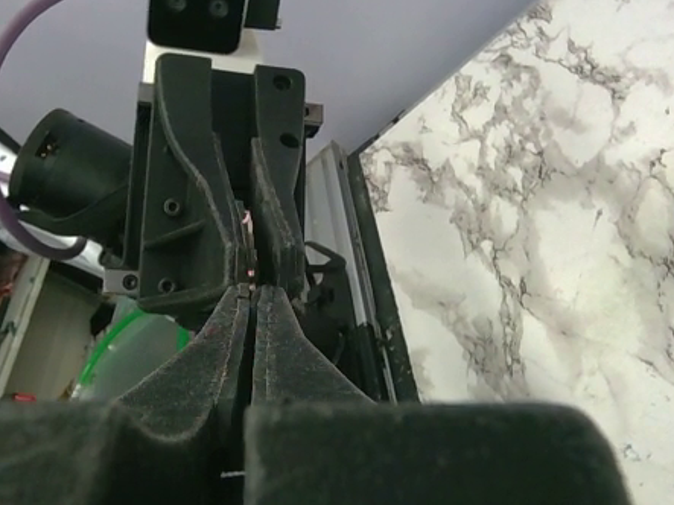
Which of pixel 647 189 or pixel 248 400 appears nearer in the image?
pixel 248 400

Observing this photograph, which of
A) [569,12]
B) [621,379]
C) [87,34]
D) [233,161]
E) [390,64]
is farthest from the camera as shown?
[390,64]

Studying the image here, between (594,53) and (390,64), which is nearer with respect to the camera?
(594,53)

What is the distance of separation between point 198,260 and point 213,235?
2.1cm

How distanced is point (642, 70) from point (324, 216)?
330mm

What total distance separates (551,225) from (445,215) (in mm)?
104

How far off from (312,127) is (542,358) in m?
0.23

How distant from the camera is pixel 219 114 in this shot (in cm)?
23.5

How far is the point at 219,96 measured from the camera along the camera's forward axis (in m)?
0.24

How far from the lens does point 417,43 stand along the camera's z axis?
645 mm

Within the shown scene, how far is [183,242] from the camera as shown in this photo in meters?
0.21

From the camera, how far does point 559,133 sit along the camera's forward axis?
0.47 m

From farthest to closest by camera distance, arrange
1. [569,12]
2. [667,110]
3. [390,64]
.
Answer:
[390,64] > [569,12] > [667,110]

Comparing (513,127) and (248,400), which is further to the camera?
(513,127)

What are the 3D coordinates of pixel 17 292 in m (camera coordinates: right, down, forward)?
(-1.349, 0.173, 2.414)

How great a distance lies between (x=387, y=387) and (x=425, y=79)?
365 mm

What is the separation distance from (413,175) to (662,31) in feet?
0.75

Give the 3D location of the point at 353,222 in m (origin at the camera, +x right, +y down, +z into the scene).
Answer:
(0.016, -0.031, 0.615)

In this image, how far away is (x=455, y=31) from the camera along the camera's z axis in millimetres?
639

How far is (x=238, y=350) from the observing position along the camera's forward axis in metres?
0.10

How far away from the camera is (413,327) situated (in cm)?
47.8

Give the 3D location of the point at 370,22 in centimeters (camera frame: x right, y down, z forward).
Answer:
(3.5, -24.4, 62.4)

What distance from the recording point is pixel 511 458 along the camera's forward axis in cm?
3.3
